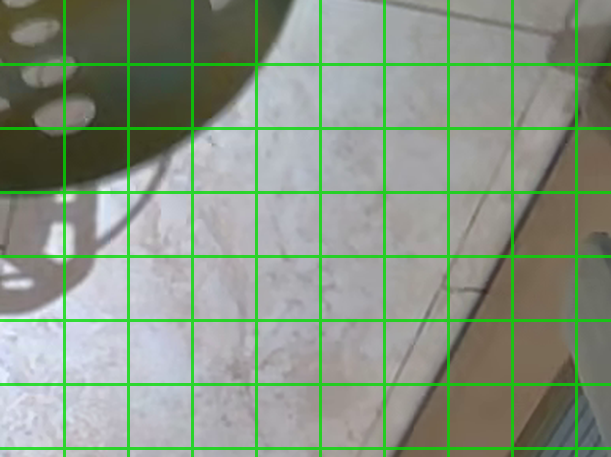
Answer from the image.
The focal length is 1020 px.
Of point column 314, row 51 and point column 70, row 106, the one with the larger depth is point column 314, row 51.
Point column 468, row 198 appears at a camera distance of 30 inches.
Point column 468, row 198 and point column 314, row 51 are 7 inches apart.
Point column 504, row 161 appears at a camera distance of 30 inches.
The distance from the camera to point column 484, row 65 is 28 inches.
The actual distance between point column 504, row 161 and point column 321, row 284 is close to 6 inches.
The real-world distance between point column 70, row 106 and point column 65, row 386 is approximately 16 inches.
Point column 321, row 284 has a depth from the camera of 30 inches.
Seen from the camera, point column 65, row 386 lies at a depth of 28 inches.
